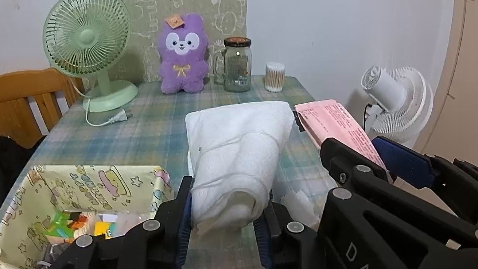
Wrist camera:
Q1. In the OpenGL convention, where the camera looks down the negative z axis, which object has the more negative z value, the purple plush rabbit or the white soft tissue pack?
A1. The purple plush rabbit

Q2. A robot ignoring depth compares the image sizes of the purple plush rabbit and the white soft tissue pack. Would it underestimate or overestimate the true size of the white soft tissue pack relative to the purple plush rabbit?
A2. Overestimate

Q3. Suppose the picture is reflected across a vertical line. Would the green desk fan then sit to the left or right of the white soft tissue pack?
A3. Right

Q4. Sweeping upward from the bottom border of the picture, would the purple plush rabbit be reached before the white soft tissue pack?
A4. No

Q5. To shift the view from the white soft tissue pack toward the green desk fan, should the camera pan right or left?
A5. Left

